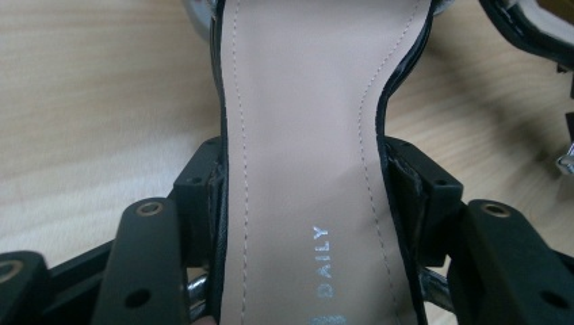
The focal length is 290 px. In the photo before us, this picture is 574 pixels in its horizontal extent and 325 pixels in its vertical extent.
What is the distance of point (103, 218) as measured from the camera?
132mm

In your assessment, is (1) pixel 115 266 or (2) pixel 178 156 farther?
(2) pixel 178 156

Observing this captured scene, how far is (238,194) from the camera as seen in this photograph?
8.4 cm

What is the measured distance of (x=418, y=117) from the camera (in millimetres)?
217

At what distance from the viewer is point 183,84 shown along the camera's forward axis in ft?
0.543

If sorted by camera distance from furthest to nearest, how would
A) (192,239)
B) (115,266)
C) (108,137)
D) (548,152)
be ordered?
(548,152) > (108,137) > (192,239) > (115,266)

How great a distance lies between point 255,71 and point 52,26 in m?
0.132

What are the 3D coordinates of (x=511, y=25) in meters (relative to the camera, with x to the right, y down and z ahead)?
(0.127, -0.078, 0.165)

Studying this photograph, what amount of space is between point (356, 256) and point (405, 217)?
1.8 cm

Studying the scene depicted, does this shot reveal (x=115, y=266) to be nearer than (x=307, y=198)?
Yes

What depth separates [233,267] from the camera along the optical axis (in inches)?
2.99

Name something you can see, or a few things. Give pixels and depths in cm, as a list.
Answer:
- beige insole (305, 127): 9.2 cm

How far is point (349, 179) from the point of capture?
0.087 metres

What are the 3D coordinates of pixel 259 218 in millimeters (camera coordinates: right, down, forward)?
(-8, 16, 81)

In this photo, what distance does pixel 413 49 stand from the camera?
0.325 ft

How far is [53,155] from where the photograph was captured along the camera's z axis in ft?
0.440

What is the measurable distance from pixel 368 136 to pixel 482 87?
0.743 feet

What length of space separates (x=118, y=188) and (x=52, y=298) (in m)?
0.085
